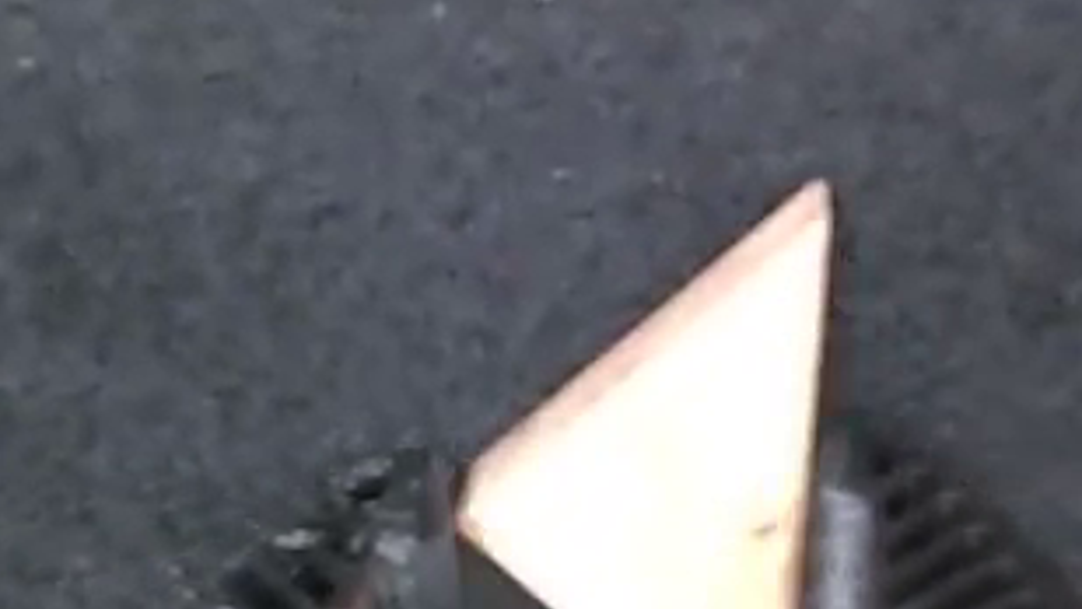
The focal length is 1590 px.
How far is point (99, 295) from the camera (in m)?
0.110
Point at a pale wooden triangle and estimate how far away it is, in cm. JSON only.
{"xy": [684, 481], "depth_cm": 11.1}
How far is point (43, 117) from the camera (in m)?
0.104
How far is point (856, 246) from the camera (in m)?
0.106
